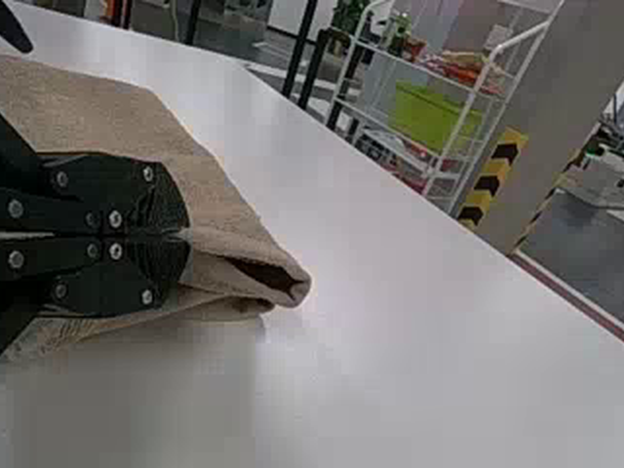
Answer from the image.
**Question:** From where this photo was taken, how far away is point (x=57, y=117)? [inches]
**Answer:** Roughly 14.6 in from the viewpoint.

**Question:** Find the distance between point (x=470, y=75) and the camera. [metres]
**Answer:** About 1.563 m.

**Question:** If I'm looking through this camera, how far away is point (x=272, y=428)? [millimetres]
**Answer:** 201 mm.

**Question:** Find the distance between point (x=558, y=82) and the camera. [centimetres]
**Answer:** I'd estimate 202.5 cm.

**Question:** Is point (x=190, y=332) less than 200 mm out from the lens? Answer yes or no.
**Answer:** No

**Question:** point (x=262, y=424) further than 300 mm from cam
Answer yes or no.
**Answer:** No

